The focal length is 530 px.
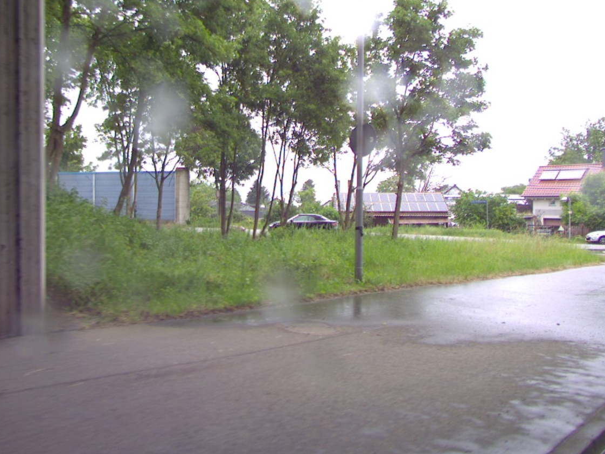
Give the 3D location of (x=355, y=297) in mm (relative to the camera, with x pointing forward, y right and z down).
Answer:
(8905, 821, 1096)

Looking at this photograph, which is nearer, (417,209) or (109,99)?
(109,99)

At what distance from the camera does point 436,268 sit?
12.0 meters

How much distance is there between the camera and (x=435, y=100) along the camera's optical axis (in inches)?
842

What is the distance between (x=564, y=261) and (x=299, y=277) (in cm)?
1002

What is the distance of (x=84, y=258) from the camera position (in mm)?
7524

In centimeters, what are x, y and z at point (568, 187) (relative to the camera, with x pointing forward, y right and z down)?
(5485, 2455, -367)

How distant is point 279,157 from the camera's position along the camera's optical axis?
24.0 m

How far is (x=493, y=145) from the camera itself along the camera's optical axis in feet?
63.7

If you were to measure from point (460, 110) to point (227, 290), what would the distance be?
13.1 metres

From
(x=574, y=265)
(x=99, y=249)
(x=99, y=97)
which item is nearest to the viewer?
(x=99, y=249)

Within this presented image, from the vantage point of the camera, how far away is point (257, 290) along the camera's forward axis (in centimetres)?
798

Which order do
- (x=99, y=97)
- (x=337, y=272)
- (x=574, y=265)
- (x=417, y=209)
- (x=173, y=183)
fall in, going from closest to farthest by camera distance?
1. (x=337, y=272)
2. (x=574, y=265)
3. (x=99, y=97)
4. (x=173, y=183)
5. (x=417, y=209)

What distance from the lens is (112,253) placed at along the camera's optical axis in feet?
26.1

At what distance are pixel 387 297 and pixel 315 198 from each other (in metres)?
42.6

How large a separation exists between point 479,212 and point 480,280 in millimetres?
36410

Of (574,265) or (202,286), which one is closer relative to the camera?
(202,286)

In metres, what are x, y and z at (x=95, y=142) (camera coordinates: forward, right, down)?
(28.31, -11.48, -4.54)

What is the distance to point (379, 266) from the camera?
11.3 m

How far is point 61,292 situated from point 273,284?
3213mm

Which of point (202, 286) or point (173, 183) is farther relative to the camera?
point (173, 183)

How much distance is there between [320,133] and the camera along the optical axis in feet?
61.7

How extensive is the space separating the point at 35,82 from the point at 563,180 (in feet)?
190
